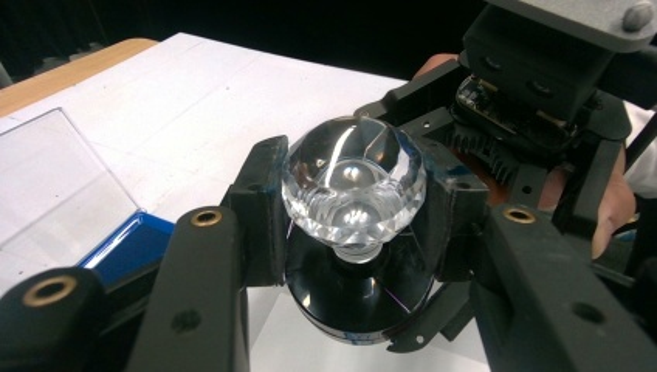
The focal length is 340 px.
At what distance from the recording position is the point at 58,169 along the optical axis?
0.678ft

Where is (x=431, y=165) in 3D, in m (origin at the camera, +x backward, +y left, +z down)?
(-0.092, -0.028, -0.006)

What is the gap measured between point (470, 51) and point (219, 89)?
0.355 m

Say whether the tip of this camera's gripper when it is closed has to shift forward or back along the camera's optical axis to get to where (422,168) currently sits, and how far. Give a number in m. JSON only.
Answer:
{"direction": "back", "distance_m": 0.017}

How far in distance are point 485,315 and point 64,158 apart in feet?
0.802

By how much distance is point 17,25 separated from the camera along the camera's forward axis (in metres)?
1.579

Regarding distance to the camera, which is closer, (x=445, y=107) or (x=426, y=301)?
(x=426, y=301)

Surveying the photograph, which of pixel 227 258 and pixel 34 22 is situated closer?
pixel 227 258

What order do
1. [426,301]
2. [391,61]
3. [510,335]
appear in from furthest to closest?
[391,61]
[426,301]
[510,335]

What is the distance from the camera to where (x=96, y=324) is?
0.196ft

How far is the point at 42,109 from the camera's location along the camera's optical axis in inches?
14.08

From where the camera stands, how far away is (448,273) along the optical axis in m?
0.090

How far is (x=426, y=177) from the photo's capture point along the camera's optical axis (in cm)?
9.1

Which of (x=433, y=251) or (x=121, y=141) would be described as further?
(x=121, y=141)

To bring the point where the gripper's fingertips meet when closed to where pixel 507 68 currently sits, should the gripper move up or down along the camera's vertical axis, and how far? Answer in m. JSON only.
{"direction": "up", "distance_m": 0.038}

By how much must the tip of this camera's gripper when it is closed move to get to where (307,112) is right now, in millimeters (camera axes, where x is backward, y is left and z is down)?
(-288, 30, -82)

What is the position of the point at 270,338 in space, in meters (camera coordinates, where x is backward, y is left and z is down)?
(-0.201, 0.035, 0.091)

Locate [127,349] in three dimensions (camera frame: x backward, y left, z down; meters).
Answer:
(-0.064, 0.039, 0.031)

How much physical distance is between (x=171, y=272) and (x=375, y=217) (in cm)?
4.5

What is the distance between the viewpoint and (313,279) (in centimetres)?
10.3

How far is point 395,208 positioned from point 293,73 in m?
0.420

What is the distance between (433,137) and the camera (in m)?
0.151

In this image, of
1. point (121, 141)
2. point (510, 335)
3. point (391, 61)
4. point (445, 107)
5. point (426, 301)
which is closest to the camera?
point (510, 335)

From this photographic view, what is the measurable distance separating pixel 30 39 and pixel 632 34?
2.305 metres

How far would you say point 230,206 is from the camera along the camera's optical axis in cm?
8.2

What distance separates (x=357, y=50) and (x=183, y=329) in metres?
0.805

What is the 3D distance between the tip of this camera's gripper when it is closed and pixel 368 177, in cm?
2.5
